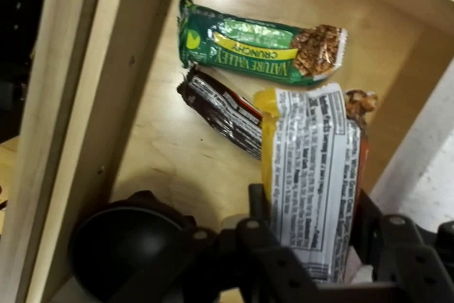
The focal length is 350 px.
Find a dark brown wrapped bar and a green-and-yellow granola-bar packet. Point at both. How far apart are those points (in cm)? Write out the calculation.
Dark brown wrapped bar: at (225, 116), depth ~ 29.8 cm
Green-and-yellow granola-bar packet: at (261, 48), depth ~ 27.8 cm
Difference across the image ~ 5.9 cm
Depth difference = 29.8 - 27.8 = 2.0 cm
Total distance = sqrt(difference across the image**2 + depth difference**2) = sqrt(5.9**2 + 2.0**2) = 6.2 cm
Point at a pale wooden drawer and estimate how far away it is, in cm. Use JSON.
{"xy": [164, 147], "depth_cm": 33.9}
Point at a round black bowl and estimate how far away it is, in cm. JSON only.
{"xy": [128, 244], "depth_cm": 36.2}
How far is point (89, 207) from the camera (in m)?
0.327
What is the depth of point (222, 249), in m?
0.121
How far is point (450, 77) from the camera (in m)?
0.186
